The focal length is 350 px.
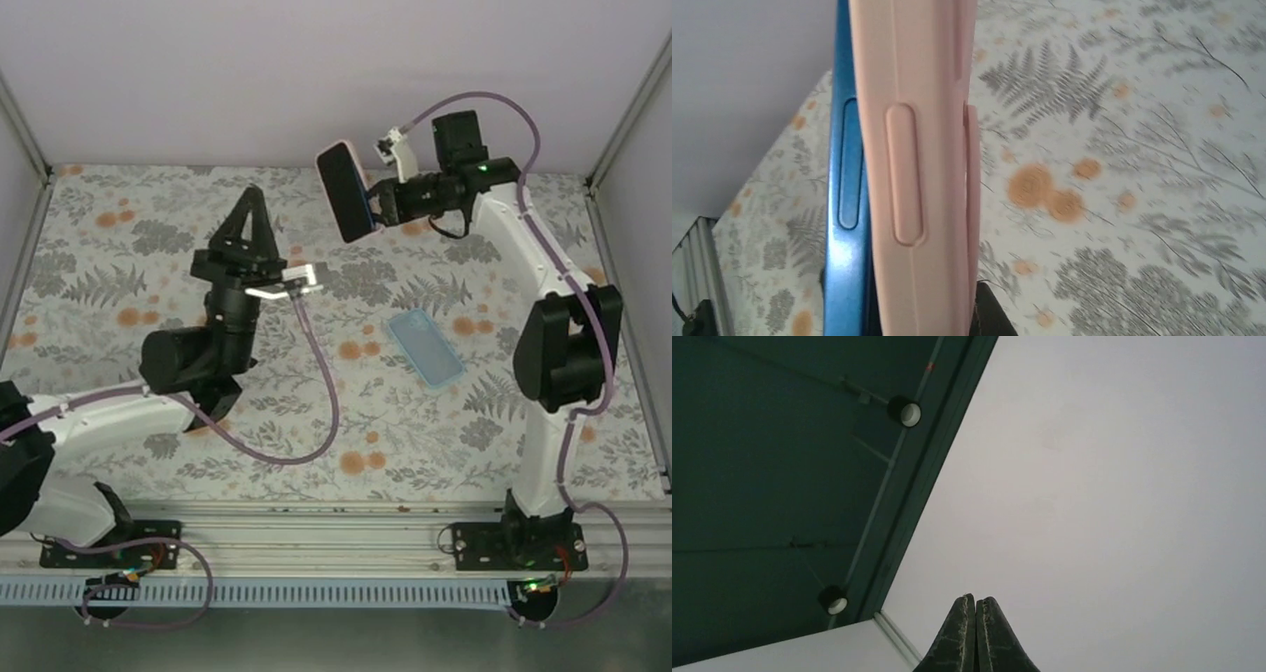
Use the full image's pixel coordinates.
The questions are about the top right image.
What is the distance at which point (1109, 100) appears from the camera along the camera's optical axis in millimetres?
336

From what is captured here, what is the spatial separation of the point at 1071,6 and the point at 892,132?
0.42 metres

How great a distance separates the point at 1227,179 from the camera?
26.5cm

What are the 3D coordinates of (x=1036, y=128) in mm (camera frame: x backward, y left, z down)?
(-365, -68, -41)

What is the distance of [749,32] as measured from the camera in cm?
57.8

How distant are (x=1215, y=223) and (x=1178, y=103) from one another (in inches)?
4.08

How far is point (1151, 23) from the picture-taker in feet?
1.13

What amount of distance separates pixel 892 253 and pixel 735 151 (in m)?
0.76

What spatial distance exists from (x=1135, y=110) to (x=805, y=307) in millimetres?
446

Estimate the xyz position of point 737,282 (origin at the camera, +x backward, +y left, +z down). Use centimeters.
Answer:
(-54.0, 37.6, 18.5)

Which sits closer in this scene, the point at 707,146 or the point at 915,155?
the point at 915,155

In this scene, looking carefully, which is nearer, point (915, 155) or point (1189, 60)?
point (915, 155)

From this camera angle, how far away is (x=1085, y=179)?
12.56 inches

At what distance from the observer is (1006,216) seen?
13.55 inches

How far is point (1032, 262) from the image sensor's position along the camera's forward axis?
0.31 metres

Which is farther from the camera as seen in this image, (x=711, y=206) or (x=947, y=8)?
(x=711, y=206)

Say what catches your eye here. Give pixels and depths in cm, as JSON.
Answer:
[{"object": "pink case", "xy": [918, 144], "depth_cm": 4.4}, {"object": "blue phone", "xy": [845, 193], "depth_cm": 5.6}]

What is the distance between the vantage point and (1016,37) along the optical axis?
0.42 m
